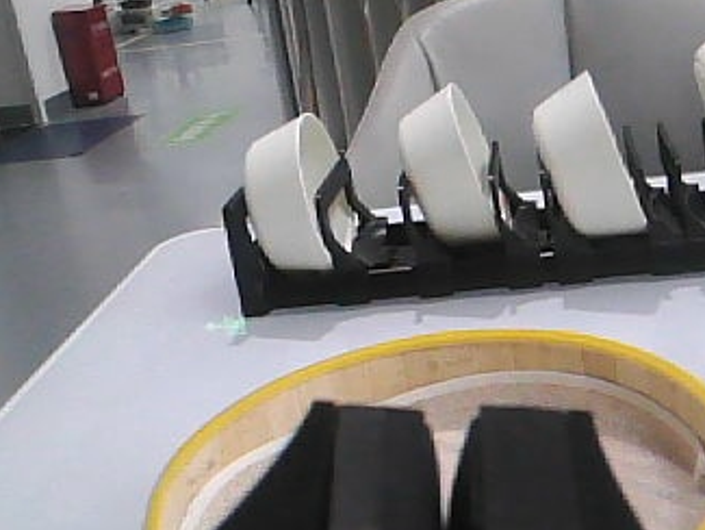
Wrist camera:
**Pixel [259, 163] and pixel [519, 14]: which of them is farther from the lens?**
pixel [519, 14]

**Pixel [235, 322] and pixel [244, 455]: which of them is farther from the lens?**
pixel [235, 322]

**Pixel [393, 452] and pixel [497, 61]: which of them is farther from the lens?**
pixel [497, 61]

